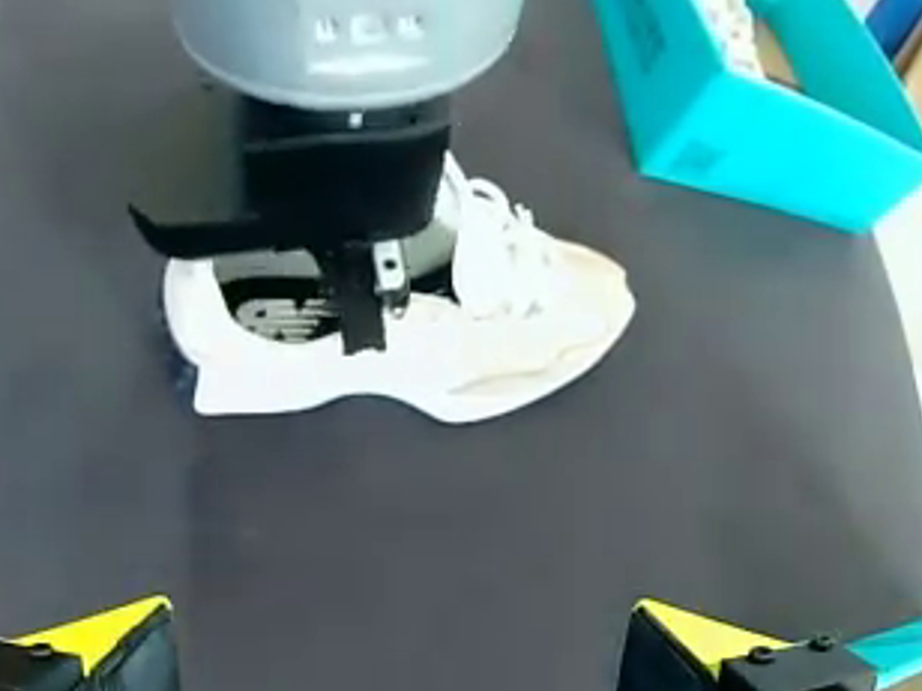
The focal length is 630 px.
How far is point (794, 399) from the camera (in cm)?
45.4
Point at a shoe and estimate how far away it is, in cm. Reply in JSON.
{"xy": [525, 306], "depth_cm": 34.0}
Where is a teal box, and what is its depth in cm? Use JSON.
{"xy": [830, 154], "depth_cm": 43.5}
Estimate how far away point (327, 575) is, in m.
0.35
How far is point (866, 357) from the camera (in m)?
0.49
